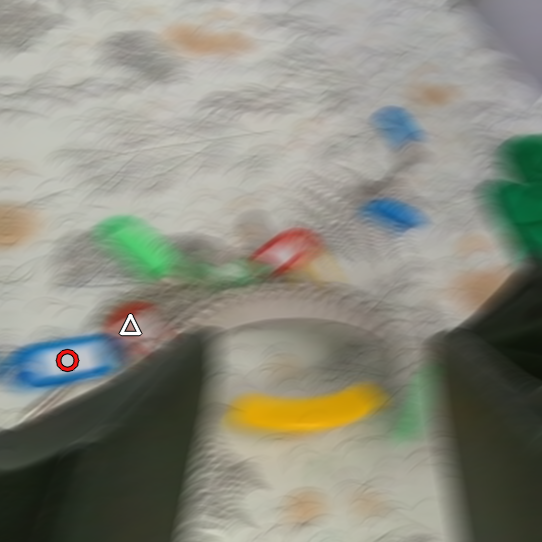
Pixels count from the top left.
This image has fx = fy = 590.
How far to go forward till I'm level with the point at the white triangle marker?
Roughly 3.4 inches.
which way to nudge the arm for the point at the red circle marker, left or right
Should be left.
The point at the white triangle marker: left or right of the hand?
Should be left.
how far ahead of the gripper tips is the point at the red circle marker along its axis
Approximately 2.4 inches.
